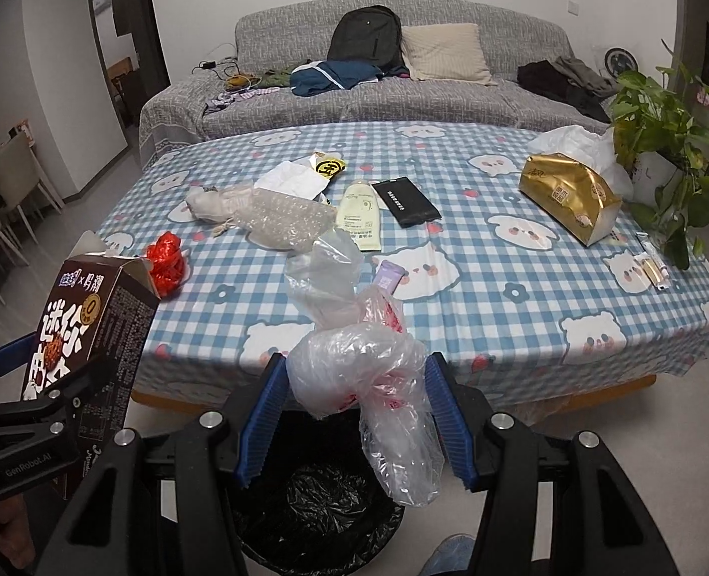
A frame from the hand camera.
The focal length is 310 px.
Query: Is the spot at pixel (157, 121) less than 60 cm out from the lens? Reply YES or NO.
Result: NO
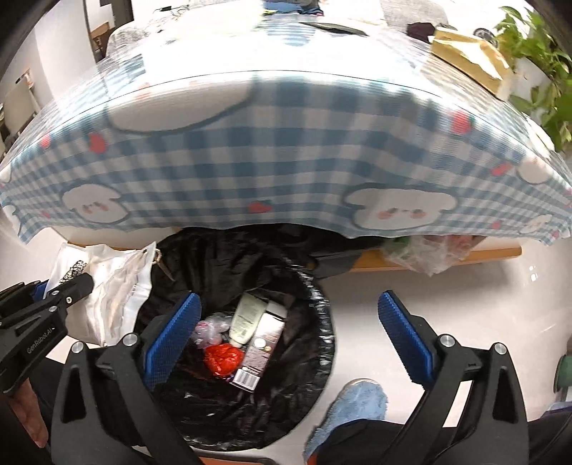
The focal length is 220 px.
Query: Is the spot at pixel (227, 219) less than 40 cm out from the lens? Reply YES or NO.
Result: YES
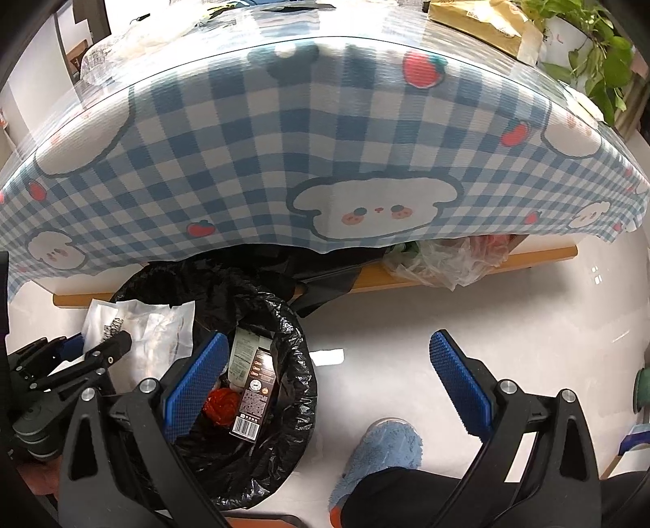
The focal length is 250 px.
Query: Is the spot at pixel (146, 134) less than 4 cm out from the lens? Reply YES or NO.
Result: NO
